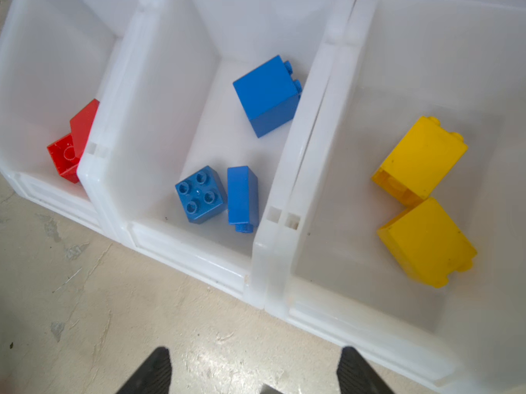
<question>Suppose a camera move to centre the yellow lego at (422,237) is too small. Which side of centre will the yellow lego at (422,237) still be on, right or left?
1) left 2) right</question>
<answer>2) right</answer>
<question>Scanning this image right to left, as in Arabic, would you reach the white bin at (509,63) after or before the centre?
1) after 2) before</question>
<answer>2) before</answer>
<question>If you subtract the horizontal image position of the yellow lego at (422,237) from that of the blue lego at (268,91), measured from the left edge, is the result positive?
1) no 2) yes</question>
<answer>1) no</answer>
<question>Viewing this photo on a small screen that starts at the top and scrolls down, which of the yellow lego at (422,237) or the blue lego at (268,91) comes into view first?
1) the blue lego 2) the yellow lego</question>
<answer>1) the blue lego</answer>
